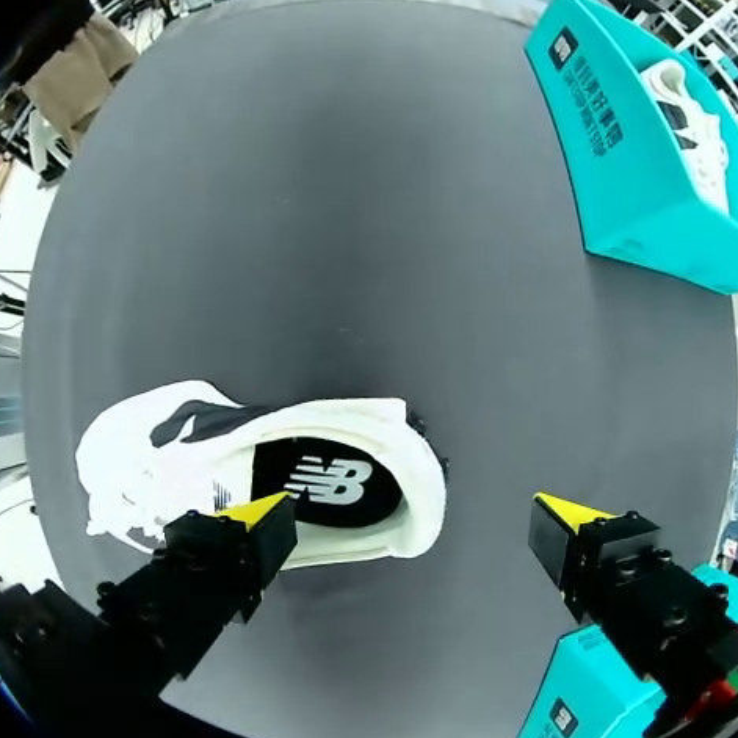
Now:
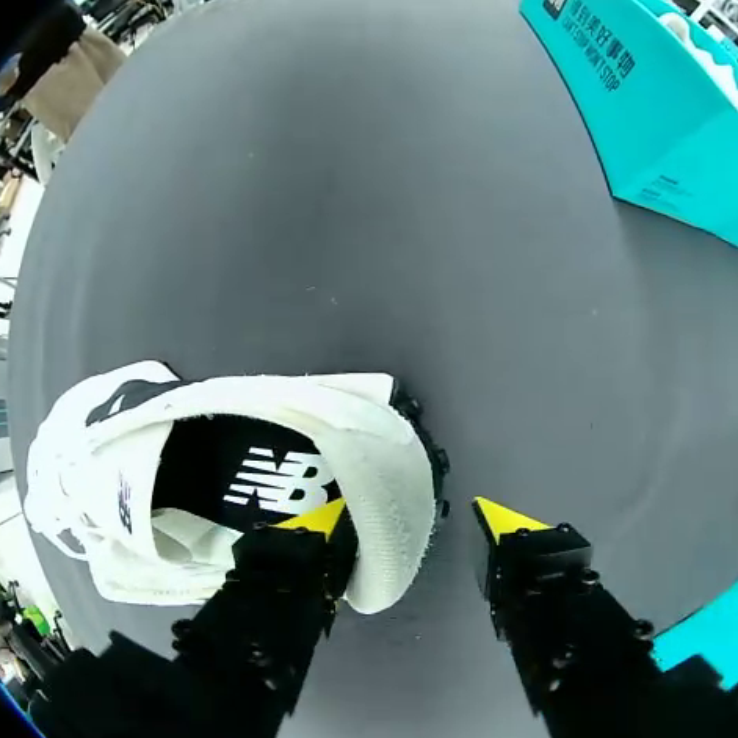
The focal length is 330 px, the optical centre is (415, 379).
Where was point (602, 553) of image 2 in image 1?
hidden
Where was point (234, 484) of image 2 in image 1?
[288, 484]
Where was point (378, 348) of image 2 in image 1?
[387, 372]
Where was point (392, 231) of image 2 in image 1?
[405, 281]
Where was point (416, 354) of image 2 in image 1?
[417, 378]
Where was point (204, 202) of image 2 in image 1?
[238, 237]
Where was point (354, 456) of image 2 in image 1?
[407, 469]
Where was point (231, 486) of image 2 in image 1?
[285, 485]
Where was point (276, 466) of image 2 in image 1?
[324, 469]
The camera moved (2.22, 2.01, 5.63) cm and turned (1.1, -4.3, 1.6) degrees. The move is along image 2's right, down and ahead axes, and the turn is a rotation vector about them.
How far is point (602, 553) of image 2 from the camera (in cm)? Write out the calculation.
Match in image 1: hidden, so can't triangulate
Depth by eye ≈ 18.8 cm
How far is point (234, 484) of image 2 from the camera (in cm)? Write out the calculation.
Match in image 1: (288, 484)
Lens distortion: too large to triangulate
Depth by eye ≈ 13.2 cm
